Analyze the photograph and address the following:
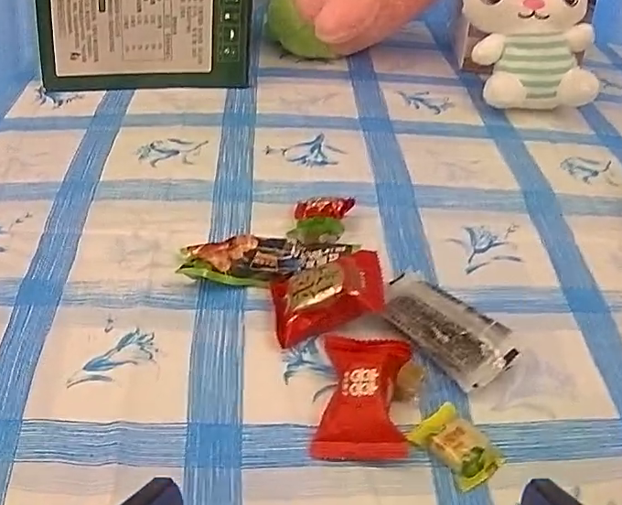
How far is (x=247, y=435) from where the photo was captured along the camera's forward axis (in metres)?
0.334

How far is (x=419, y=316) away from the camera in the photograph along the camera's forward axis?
1.249 ft

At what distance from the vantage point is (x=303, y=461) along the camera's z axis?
323 mm

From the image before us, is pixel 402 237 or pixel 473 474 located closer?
pixel 473 474

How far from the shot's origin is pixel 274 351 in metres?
0.380

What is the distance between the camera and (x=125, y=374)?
1.182 ft

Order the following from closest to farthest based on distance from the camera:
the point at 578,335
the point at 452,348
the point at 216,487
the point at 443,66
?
the point at 216,487
the point at 452,348
the point at 578,335
the point at 443,66

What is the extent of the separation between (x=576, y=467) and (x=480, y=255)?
0.177 meters

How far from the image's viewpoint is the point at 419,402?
14.07 inches

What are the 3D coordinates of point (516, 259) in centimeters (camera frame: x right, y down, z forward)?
(14.2, 0.3, 46.0)

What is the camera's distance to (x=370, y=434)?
0.320 meters

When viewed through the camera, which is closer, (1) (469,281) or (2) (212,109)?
(1) (469,281)

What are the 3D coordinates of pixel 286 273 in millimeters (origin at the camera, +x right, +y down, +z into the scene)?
(-15, 12, 411)

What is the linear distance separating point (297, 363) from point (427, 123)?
0.314 m

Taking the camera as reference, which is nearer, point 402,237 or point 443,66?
point 402,237

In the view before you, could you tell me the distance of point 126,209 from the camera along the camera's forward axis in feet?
1.563

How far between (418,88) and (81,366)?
445 mm

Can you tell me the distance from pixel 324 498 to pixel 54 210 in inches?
11.51

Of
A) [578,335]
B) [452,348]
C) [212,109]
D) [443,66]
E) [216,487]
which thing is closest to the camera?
[216,487]

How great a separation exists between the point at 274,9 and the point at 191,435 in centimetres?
49.4

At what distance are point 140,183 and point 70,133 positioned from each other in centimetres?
11.4

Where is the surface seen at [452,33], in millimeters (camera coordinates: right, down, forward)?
(164, -264, 775)

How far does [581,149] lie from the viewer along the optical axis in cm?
59.2
